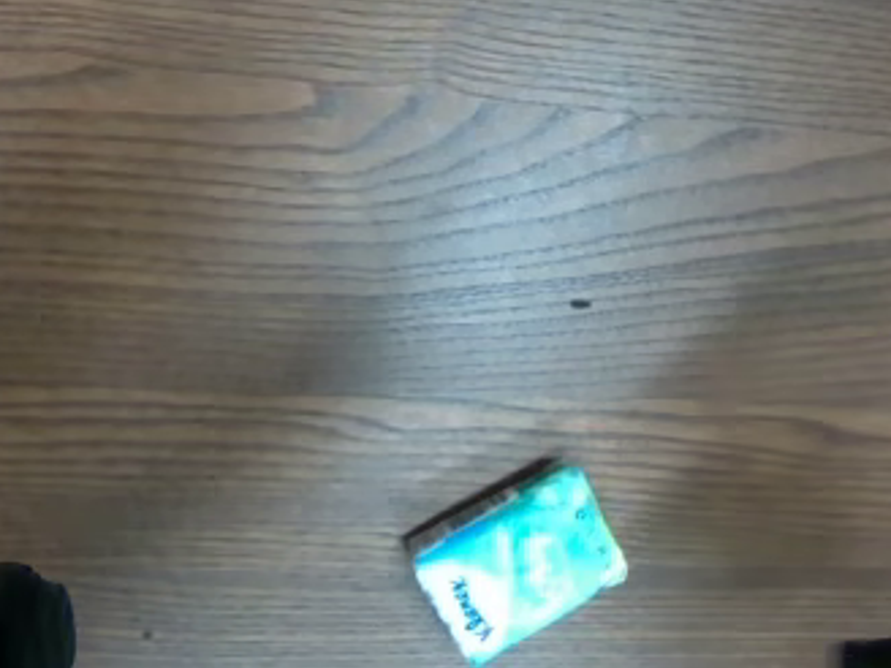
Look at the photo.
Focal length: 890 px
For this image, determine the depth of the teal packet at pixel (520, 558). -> Close to 341 millimetres.
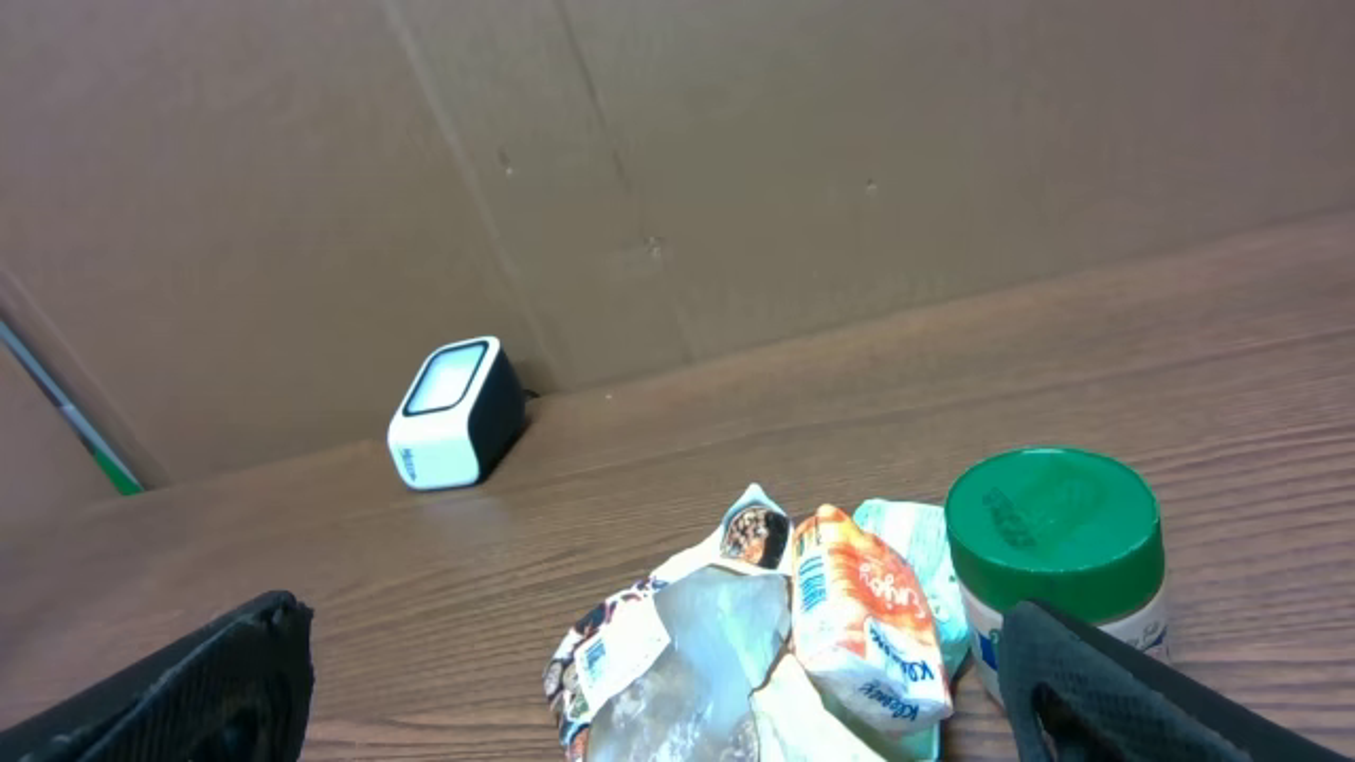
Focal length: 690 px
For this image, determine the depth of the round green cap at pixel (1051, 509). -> Close to 231 millimetres.
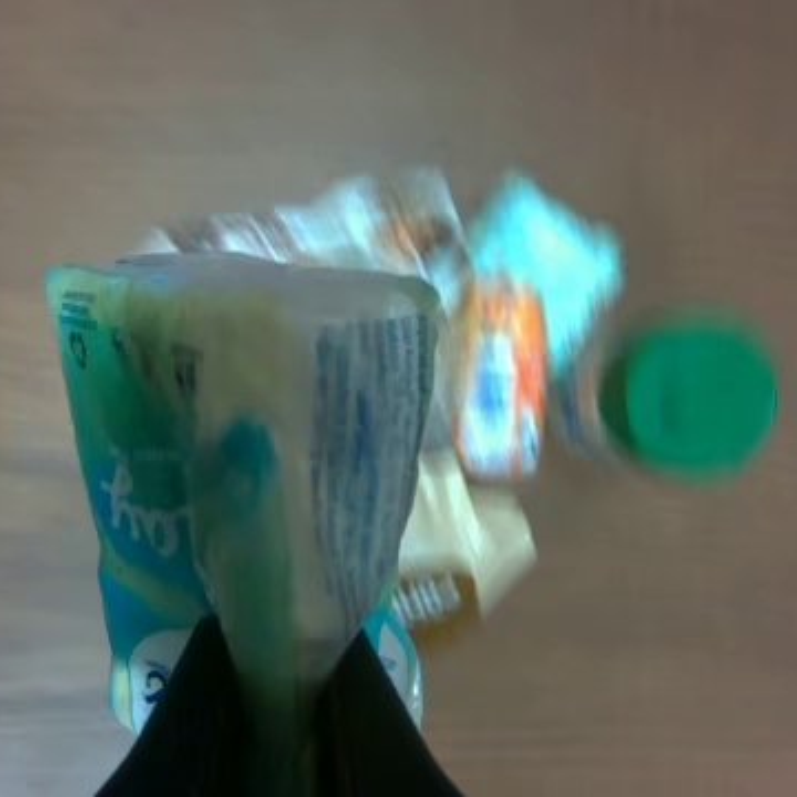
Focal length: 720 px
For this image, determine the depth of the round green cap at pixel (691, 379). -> Close to 277 millimetres.
